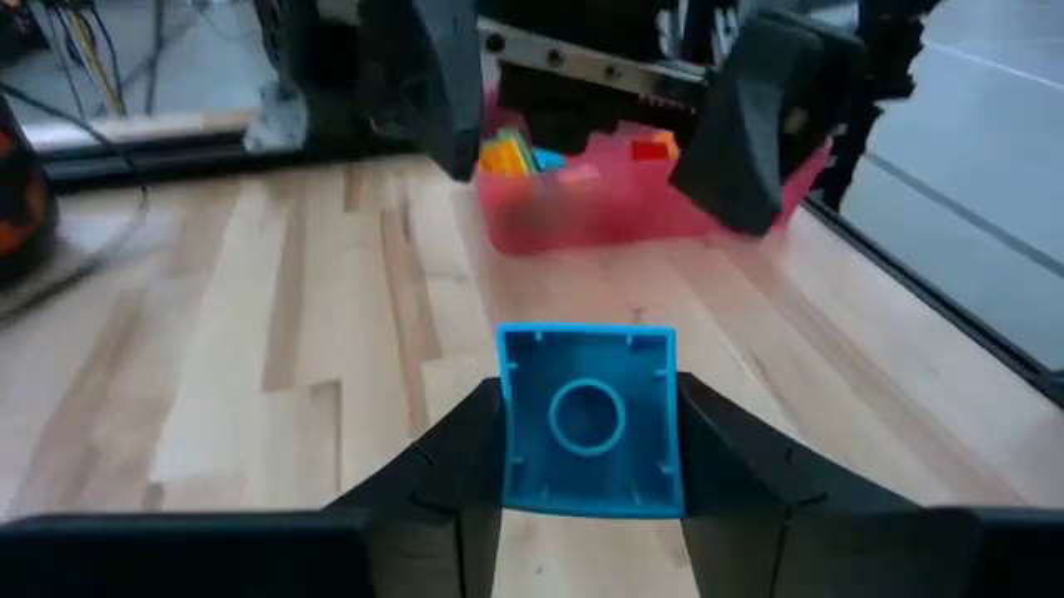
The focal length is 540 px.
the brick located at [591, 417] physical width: 3cm.
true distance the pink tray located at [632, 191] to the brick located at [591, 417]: 30cm.
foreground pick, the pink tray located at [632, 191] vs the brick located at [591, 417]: The brick.
